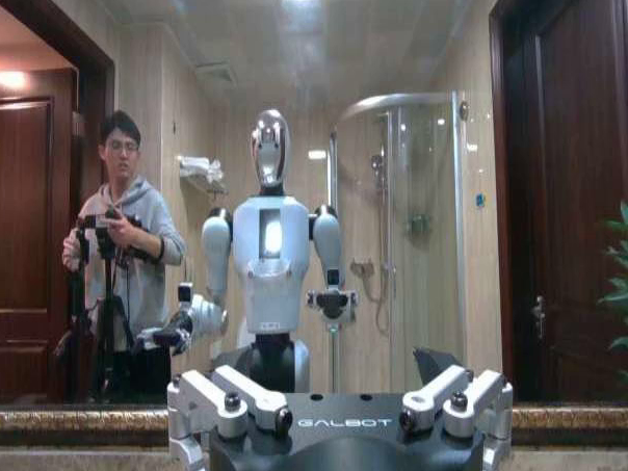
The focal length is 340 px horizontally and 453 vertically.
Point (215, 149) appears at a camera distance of 108.1 inches.
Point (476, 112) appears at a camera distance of 70.3 inches.
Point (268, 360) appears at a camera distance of 41.8 inches.
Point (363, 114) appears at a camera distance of 88.5 inches.
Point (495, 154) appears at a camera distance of 59.5 inches.
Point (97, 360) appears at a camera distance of 56.8 inches.
